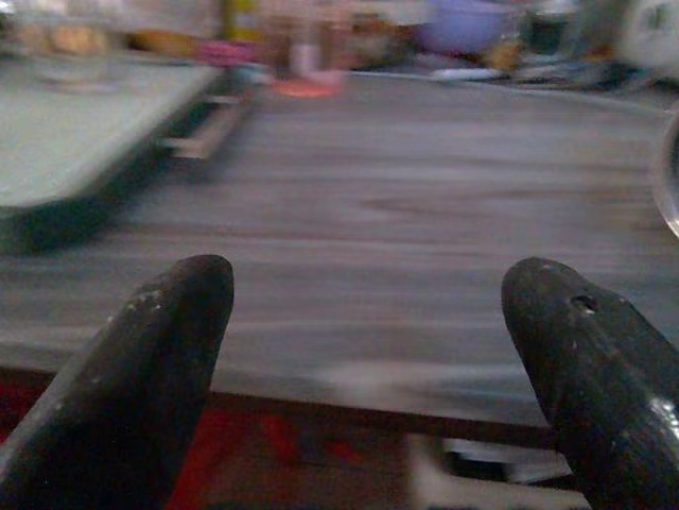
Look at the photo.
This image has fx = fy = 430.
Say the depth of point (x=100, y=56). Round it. 0.31 m.
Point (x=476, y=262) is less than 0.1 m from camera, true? Nope.
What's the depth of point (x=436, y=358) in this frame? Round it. 0.15 m.
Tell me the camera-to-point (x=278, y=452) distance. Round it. 0.84 m.
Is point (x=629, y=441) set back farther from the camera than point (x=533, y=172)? Nope.
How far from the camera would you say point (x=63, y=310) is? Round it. 0.16 m.
